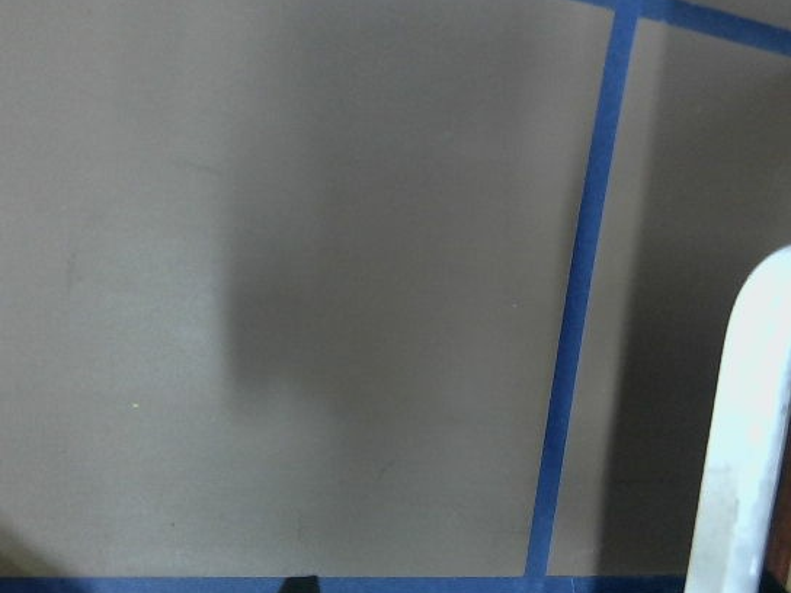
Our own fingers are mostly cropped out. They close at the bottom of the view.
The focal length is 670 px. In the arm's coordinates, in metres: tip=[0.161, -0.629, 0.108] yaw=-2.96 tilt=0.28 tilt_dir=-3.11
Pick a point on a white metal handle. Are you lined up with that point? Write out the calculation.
White metal handle: pixel (742, 474)
Going straight down, the gripper lands at: (425, 448)
Error right in the image ≈ 0.038 m
Error up in the image ≈ 0.034 m (measured parallel to the ground, though from here the point appears below the landing spot)
Image right, in the arm's axes = (cos(yaw), sin(yaw)) = (cos(-2.96), sin(-2.96)) = (-0.984, -0.181)
Image up, in the arm's axes = (-sin(yaw), cos(yaw)) = (0.181, -0.984)
Move = error right × image right + error up × image up = 0.038 × (-0.984, -0.181) + 0.034 × (0.181, -0.984) = (-0.031, -0.040) m
New position = tip + move = (0.161, -0.629) + (-0.031, -0.040) = (0.130, -0.669) m
Distance to move = √((-0.031)² + (-0.040)²) = 0.051 m
Lined up (within 0.02 m)? 0.051 ≥ 0.02, so no
